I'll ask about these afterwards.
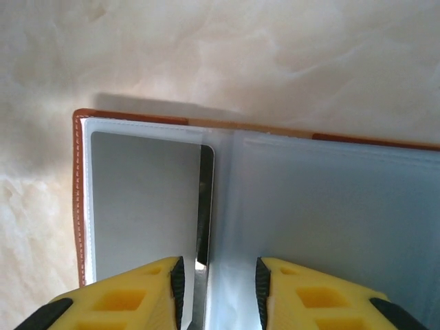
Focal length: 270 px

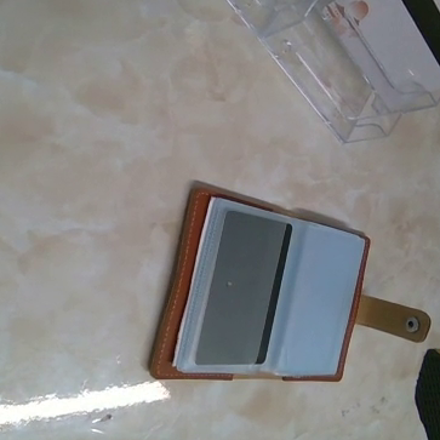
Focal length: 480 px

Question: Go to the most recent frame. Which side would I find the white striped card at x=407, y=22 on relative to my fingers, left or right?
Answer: right

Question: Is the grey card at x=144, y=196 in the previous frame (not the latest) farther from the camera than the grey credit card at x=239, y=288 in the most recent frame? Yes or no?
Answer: No.

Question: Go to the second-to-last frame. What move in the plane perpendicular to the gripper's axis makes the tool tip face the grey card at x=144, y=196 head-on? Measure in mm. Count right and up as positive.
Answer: -32, 13

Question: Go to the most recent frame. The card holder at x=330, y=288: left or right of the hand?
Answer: right

